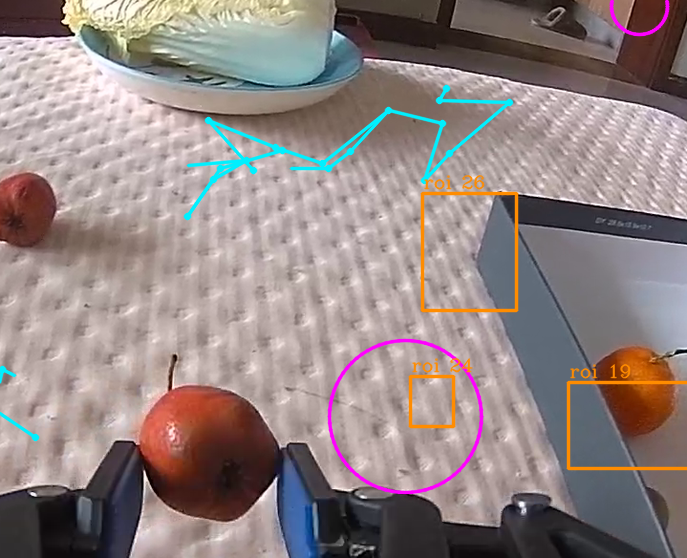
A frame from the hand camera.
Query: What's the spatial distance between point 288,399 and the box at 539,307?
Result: 11.0 cm
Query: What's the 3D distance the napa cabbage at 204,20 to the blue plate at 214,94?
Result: 6.5 cm
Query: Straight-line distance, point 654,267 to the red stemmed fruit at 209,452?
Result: 32.0 cm
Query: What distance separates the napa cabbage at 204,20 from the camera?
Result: 44.8 cm
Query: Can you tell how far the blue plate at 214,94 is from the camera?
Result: 42.3 cm
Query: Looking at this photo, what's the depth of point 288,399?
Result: 26.5 cm
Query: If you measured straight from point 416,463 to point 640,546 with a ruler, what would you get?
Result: 8.8 cm
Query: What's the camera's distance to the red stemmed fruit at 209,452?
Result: 14.0 cm
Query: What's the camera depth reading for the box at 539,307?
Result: 29.0 cm
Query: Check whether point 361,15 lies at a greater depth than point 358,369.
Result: Yes
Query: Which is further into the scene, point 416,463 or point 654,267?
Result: Point 654,267
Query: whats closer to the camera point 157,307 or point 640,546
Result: Point 640,546
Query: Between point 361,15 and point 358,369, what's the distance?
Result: 206.8 cm
